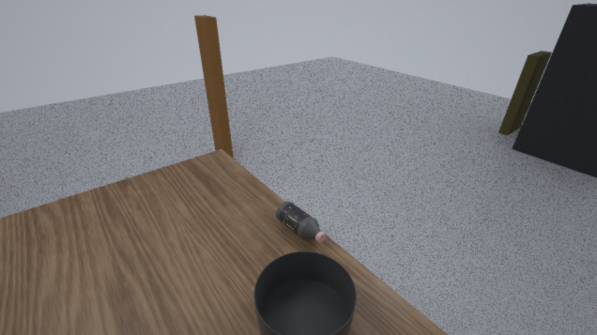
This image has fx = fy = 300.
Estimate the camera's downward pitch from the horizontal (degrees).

31

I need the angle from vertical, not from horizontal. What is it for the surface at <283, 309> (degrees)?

90

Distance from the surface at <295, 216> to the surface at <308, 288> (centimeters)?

21.3

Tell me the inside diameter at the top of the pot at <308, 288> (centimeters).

21.0

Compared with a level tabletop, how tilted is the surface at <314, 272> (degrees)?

87

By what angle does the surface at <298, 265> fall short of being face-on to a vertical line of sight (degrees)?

88

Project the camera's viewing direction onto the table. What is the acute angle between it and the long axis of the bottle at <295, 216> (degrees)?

43

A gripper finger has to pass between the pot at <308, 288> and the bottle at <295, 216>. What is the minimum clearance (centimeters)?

10.5

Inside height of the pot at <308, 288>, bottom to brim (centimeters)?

9.3

